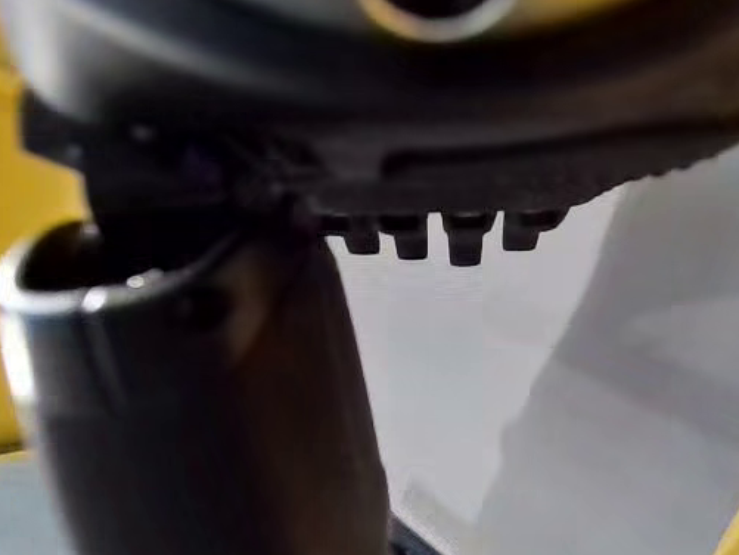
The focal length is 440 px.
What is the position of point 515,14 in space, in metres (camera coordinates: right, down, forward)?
(0.014, -0.025, 0.042)

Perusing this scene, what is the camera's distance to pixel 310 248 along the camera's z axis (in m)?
0.061

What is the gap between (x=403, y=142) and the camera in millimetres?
50

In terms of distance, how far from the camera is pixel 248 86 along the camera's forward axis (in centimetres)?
4.7

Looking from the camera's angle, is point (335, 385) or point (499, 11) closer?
point (499, 11)

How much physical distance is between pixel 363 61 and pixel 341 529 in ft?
0.216

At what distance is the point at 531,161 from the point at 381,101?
20 millimetres

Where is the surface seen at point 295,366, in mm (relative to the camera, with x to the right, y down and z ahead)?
(-10, 12, 62)

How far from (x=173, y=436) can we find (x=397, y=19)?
0.052m

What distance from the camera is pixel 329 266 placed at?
0.215ft

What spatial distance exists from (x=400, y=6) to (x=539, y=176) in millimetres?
26

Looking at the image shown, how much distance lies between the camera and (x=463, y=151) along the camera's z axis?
50 millimetres

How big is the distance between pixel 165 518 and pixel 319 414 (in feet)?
0.073

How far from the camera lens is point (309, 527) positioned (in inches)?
2.54

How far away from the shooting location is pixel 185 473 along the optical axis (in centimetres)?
5.5

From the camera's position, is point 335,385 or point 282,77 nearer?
point 282,77

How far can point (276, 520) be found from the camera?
0.200 ft

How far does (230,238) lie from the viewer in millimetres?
54

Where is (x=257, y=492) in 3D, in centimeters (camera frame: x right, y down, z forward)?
(-1.5, 2.8, 5.9)
